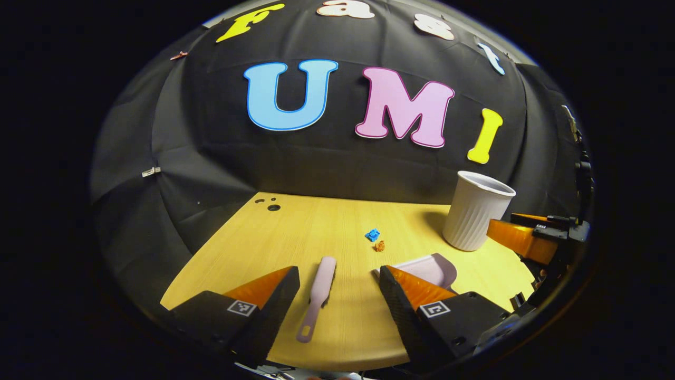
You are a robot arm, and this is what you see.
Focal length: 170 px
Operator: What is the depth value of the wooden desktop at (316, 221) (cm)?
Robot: approximately 54.7 cm
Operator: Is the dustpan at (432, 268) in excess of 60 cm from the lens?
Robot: nope
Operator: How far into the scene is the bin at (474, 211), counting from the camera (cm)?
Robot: approximately 33.7 cm
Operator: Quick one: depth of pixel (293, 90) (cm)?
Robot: approximately 42.7 cm
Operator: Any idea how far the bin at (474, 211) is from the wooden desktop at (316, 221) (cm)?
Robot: approximately 48.5 cm
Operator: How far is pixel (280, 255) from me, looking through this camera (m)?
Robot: approximately 0.387 m
